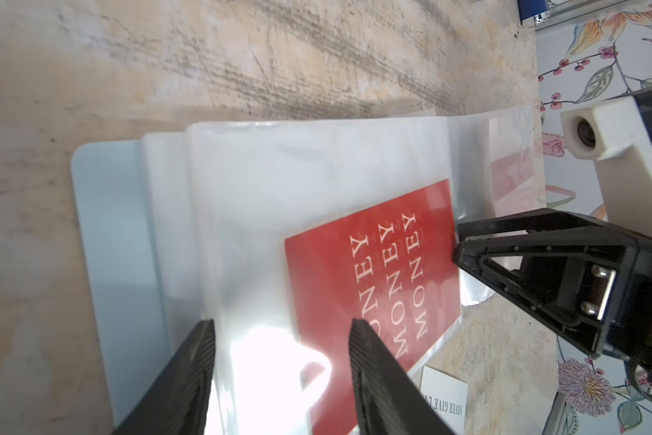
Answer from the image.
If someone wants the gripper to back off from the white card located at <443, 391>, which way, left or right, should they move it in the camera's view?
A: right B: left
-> B
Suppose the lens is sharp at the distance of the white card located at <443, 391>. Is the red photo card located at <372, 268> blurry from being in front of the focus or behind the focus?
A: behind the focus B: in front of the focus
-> B
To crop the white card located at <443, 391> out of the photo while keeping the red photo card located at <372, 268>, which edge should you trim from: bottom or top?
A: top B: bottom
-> B
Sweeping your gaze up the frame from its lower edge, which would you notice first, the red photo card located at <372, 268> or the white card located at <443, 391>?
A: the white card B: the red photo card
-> A
